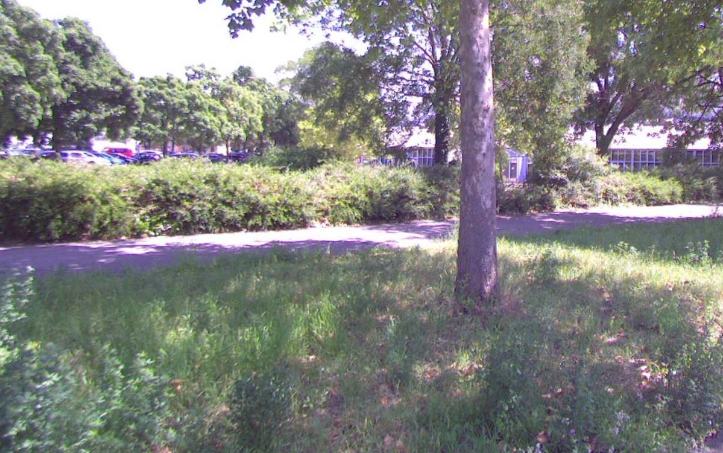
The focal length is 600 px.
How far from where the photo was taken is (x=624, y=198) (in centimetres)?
2019

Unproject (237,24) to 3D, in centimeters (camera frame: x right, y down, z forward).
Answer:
(-150, -237, 737)

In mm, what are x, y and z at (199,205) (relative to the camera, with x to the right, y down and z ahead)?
(-2947, -406, 11586)

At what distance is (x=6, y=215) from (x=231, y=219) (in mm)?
3563

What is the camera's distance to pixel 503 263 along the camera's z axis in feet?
25.8

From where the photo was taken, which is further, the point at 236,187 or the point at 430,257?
the point at 236,187

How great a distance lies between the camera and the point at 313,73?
23.2m

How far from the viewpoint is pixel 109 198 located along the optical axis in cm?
1111

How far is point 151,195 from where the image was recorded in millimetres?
11514

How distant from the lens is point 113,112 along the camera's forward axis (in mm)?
39329

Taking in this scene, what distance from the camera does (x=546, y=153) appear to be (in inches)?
668

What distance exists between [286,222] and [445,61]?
24.4ft

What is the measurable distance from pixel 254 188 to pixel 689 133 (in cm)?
3570

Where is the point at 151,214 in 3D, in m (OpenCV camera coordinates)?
(-3.75, -0.23, 11.45)

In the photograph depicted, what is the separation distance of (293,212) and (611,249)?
6387 millimetres

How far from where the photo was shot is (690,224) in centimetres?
1283

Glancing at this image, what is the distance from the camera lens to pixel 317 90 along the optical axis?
2336cm

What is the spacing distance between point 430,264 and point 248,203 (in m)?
5.43

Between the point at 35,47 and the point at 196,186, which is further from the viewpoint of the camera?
the point at 35,47

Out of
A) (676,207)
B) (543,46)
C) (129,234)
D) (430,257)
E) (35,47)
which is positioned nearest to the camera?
(430,257)

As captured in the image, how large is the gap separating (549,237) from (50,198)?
27.5ft

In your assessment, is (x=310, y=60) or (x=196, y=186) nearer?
(x=196, y=186)

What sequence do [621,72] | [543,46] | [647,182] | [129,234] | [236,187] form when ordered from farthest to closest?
[621,72]
[647,182]
[543,46]
[236,187]
[129,234]
